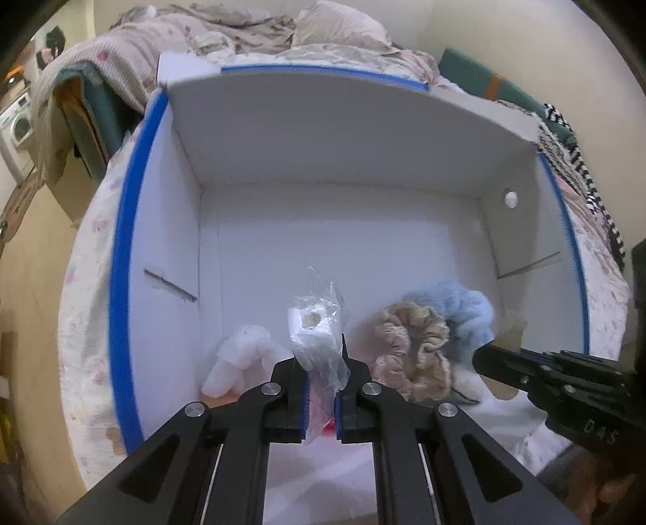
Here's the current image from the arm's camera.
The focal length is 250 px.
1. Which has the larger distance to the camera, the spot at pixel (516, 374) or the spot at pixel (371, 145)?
The spot at pixel (371, 145).
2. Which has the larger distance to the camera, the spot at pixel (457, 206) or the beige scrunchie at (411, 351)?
The spot at pixel (457, 206).
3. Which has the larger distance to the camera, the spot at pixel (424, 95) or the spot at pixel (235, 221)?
The spot at pixel (235, 221).
